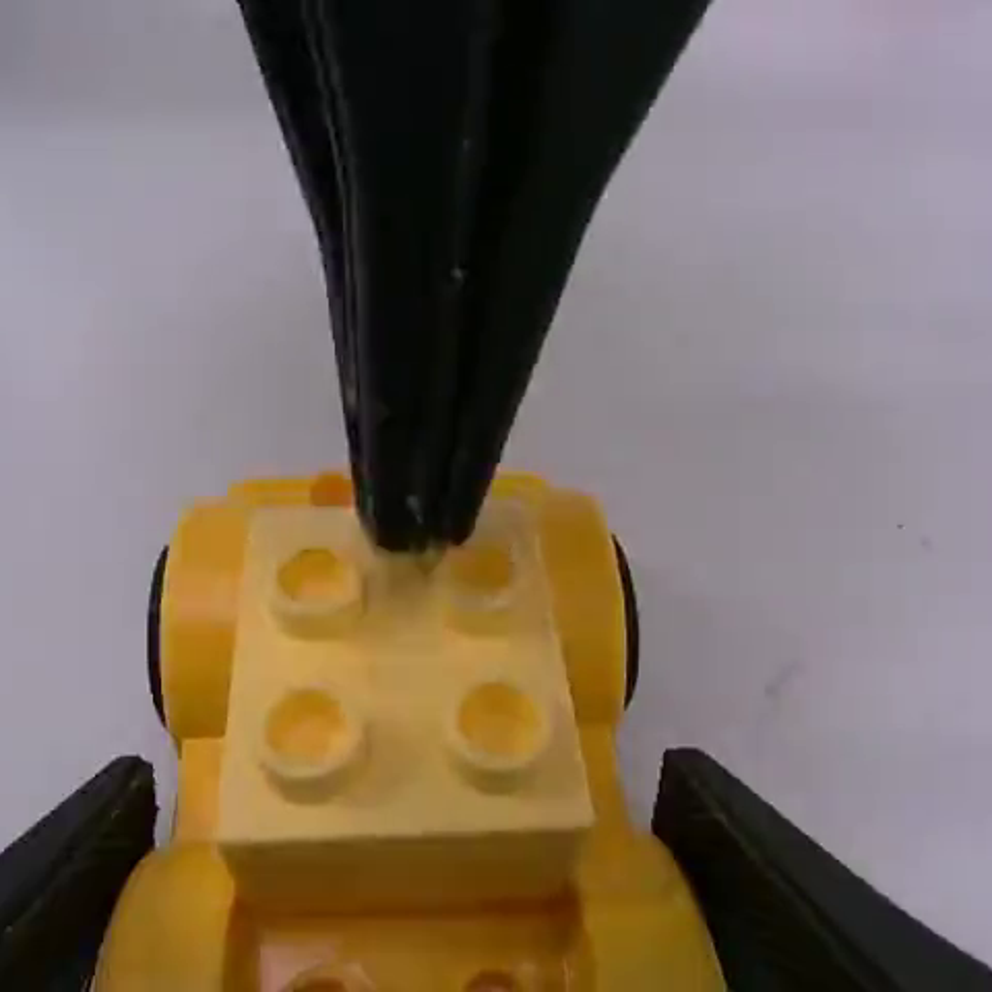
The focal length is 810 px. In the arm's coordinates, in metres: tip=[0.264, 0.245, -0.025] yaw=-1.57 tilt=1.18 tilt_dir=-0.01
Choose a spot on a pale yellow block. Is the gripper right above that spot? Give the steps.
Pale yellow block: at (410, 705)
Where the gripper would land: (417, 802)
Error right in the image ≈ -0.001 m
Error up in the image ≈ 0.000 m
Image right, in the arm's axes = (cos(yaw), sin(yaw)) = (cos(-1.57), sin(-1.57)) = (0.001, -1.000)
Image up, in the arm's axes = (-sin(yaw), cos(yaw)) = (1.000, 0.001)
Move = error right · image right + error up · image up = -0.001 · (0.001, -1.000) + 0.000 · (1.000, 0.001) = (0.000, 0.001) m
New position = tip + move = (0.264, 0.245) + (0.000, 0.001) = (0.264, 0.246) m
Distance to move = √(0.000² + 0.001²) = 0.001 m
Lined up (within 0.02 m)? 0.001 < 0.02, so yes
